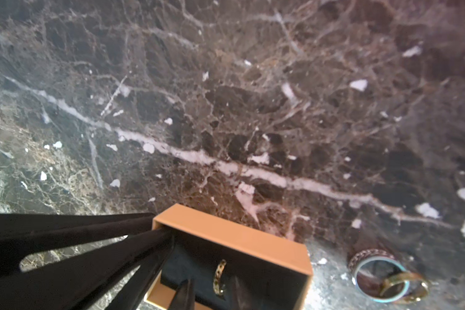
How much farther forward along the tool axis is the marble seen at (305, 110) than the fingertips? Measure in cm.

3.9 cm ahead.

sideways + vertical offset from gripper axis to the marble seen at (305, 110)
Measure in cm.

Shift 4.5 cm to the right and 6.8 cm up.

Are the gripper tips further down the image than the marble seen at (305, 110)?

Yes.

